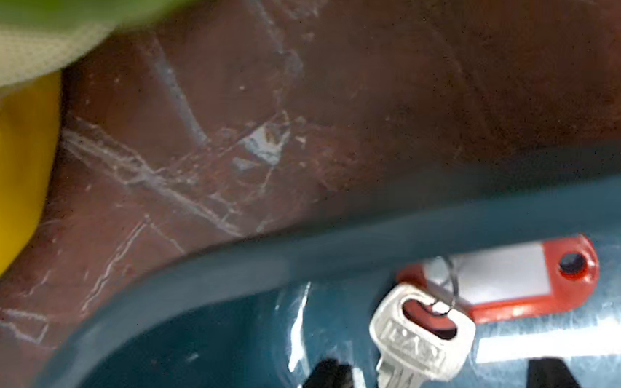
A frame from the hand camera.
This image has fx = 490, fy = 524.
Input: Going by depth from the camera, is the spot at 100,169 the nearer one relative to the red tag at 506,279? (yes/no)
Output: No
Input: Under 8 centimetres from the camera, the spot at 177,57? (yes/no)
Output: No
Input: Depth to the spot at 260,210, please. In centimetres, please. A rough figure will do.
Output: 14 centimetres
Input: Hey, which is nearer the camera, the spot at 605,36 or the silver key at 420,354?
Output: The spot at 605,36
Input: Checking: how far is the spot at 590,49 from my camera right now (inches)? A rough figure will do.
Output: 4 inches
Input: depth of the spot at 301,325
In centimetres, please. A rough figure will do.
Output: 14 centimetres
